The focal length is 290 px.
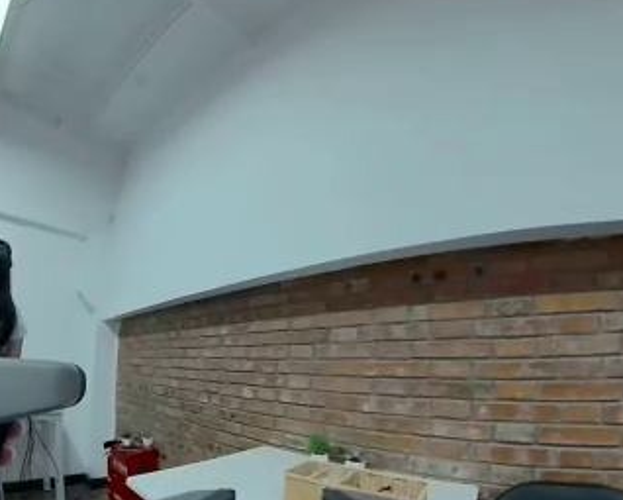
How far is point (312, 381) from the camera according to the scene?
99.7cm

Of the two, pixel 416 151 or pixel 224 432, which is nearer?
pixel 416 151

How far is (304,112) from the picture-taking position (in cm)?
130.9

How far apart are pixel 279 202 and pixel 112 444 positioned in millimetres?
1746

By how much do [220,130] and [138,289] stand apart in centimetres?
108.7

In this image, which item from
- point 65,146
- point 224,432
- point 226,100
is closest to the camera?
point 224,432

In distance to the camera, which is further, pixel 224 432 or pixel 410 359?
pixel 224 432

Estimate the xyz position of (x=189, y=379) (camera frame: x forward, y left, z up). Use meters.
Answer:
(1.376, 0.655, -0.664)

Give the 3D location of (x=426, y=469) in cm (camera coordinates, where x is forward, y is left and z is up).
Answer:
(68.2, -36.0, -61.1)

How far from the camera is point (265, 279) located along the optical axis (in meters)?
1.156

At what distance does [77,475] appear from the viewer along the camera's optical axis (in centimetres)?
140.0

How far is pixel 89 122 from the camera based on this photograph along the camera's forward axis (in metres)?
2.313

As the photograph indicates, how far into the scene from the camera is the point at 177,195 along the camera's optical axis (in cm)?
174.6

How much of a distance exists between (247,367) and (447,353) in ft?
2.669

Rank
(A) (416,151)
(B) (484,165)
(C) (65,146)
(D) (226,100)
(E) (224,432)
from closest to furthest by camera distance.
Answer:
(B) (484,165)
(A) (416,151)
(E) (224,432)
(D) (226,100)
(C) (65,146)

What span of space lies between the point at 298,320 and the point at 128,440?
1.365m

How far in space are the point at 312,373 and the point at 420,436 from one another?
17.21 inches

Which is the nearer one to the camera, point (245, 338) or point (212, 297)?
point (245, 338)

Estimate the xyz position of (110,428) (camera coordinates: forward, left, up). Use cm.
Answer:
(171.7, 160.4, -132.3)

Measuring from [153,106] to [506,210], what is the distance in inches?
102.87

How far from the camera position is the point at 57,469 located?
3.596 ft

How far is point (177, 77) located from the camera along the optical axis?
6.883 feet

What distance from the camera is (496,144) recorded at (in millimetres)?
812
